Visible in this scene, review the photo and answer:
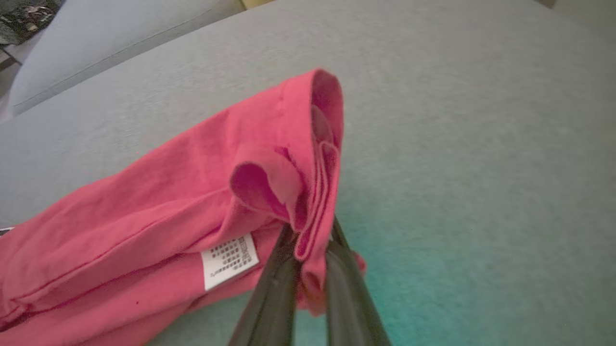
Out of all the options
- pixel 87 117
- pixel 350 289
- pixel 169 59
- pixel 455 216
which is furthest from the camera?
pixel 169 59

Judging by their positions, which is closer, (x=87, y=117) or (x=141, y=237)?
(x=141, y=237)

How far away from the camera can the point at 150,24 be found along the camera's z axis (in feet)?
1.501

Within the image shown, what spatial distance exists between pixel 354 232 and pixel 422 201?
0.142ft

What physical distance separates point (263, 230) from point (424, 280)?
8.5 cm

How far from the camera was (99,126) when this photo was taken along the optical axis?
230 millimetres

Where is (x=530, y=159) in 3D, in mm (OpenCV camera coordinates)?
(131, -20, 136)

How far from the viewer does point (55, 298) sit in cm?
11.5

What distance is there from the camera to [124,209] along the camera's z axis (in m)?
0.131

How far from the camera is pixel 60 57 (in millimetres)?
470

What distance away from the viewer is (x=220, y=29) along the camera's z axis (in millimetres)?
290

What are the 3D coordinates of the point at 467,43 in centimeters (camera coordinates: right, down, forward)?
(13.3, -12.6, 19.3)

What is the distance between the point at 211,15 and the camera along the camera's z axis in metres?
0.467

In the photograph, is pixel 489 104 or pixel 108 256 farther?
pixel 489 104

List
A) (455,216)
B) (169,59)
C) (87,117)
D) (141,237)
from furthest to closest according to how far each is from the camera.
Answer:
(169,59) > (87,117) > (455,216) > (141,237)

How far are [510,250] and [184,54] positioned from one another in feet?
1.149

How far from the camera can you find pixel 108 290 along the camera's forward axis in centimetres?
11.6

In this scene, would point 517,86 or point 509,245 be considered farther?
point 517,86

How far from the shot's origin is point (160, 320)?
116 millimetres

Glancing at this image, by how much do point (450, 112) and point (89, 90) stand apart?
15.75 inches

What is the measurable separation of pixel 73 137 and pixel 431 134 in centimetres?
32.8

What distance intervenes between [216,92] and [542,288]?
0.863 feet

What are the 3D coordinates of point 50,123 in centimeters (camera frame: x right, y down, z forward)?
(-30.3, -8.2, 26.4)
